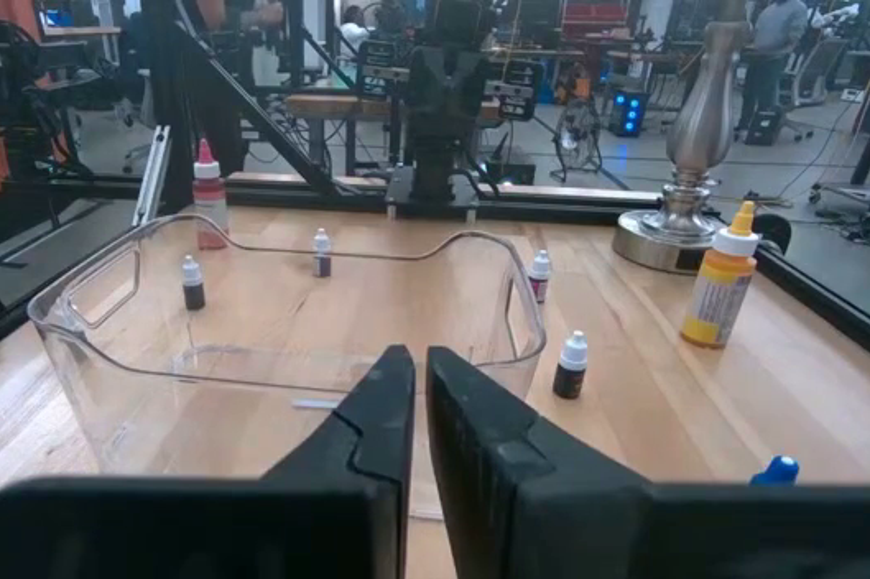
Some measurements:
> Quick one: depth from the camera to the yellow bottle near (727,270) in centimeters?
40.8
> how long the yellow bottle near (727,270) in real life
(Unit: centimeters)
11.6
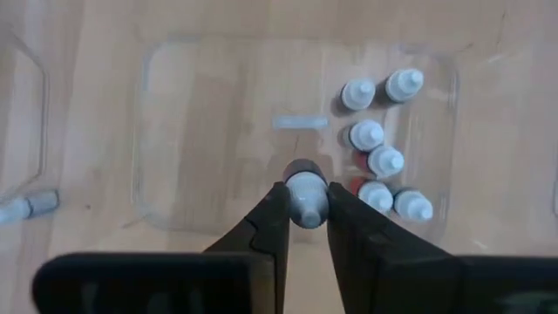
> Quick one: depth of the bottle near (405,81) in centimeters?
15.2
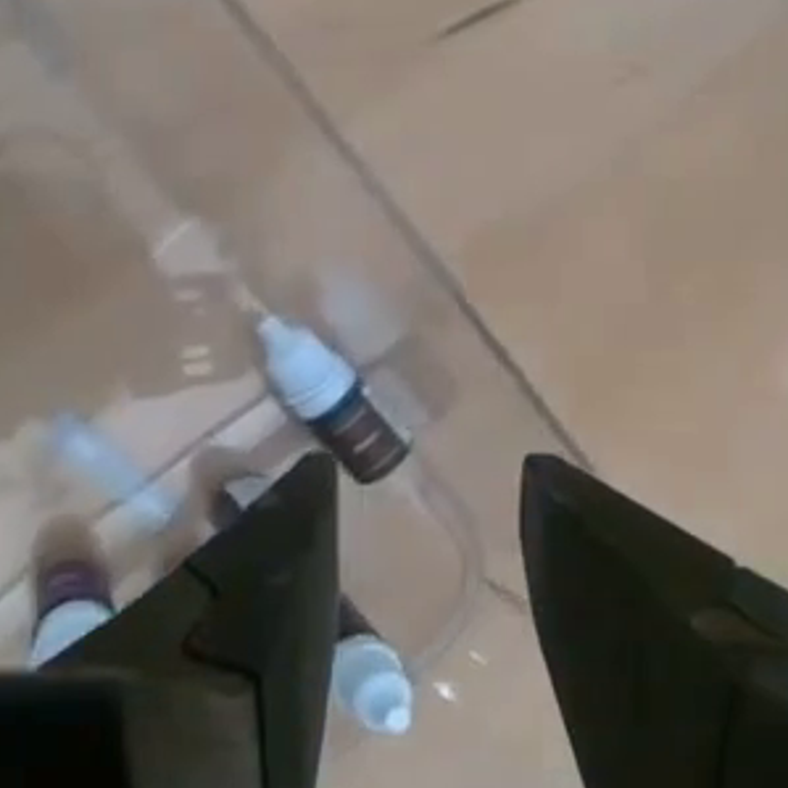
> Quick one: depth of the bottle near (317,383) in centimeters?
20.5
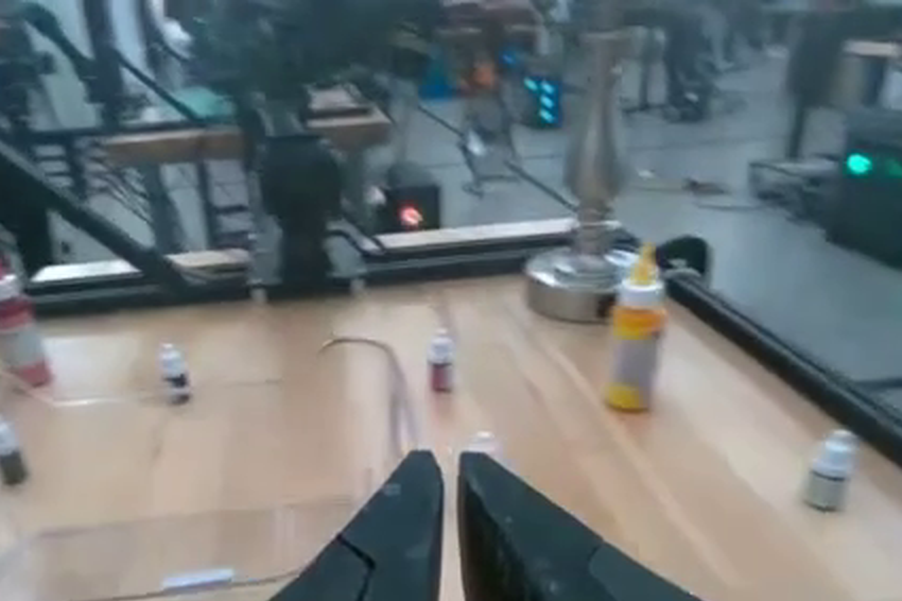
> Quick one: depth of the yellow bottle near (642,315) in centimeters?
46.7
